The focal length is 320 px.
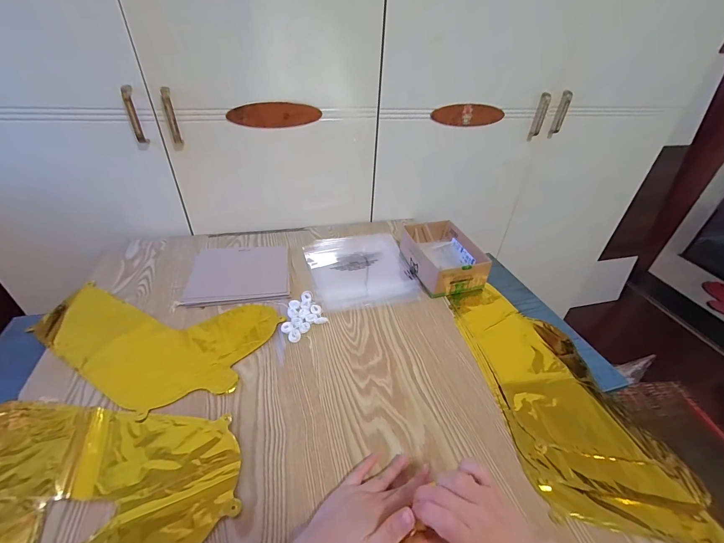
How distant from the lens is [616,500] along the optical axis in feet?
1.261

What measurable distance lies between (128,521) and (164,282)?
433mm

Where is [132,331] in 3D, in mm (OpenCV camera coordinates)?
(-393, 102, 554)

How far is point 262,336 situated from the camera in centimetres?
55.2

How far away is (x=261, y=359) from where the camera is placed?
519 millimetres

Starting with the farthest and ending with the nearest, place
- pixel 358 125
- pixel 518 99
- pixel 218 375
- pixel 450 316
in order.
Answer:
pixel 518 99 → pixel 358 125 → pixel 450 316 → pixel 218 375

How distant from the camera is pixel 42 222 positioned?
2.821ft

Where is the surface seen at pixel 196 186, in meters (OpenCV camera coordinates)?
(-0.387, -0.199, 0.758)

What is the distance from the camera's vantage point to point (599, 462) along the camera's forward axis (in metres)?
0.417

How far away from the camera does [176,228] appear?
1060 millimetres

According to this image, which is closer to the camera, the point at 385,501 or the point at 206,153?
the point at 385,501

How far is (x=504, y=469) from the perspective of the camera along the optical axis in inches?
15.88

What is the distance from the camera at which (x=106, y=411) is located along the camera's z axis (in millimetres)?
436

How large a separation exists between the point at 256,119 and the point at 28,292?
784mm

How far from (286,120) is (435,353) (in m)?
0.577

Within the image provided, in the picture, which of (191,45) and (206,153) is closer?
(191,45)

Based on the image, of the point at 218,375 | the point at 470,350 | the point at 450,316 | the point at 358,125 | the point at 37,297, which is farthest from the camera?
the point at 37,297

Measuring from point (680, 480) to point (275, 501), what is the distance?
49.8 cm

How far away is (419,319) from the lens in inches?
24.03

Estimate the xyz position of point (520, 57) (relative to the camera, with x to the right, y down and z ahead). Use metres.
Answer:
(0.609, -0.824, 1.243)

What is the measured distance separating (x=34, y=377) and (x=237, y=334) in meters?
0.289

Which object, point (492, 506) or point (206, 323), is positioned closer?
point (492, 506)

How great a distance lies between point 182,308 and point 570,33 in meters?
1.381
